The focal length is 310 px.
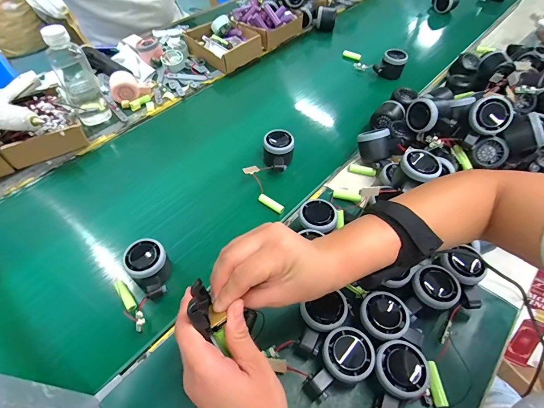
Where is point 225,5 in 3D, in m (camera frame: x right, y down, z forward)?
(-0.176, -0.759, 1.197)

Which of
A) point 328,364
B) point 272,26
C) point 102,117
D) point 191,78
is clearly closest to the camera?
point 328,364

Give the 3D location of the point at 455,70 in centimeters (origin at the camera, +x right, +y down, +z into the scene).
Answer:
(45.4, -33.1, 77.6)

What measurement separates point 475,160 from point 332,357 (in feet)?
1.347

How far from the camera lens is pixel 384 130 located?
1.902ft

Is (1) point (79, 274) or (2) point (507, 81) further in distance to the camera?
(2) point (507, 81)

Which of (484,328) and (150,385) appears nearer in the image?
(150,385)

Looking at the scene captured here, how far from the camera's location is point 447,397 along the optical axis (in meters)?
0.366

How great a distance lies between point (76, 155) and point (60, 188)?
0.073m

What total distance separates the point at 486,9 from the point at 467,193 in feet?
3.886

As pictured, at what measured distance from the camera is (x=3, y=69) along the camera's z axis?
4.006ft

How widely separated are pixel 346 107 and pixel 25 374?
1.008 meters

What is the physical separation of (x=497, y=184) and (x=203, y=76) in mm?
709

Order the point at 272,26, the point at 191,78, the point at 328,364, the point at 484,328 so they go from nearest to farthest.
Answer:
the point at 328,364 < the point at 484,328 < the point at 191,78 < the point at 272,26

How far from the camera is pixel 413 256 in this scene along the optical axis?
30.3cm

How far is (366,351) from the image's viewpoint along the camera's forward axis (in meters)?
0.359

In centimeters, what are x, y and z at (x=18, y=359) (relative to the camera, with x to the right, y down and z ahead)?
(-32.6, 20.0, 40.4)

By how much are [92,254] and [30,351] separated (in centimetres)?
17.7

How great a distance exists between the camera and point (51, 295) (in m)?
0.489

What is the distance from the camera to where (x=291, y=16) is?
3.072 ft

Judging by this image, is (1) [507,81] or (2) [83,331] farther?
(1) [507,81]

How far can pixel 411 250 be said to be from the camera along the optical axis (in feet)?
0.982

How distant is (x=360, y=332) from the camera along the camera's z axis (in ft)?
1.225
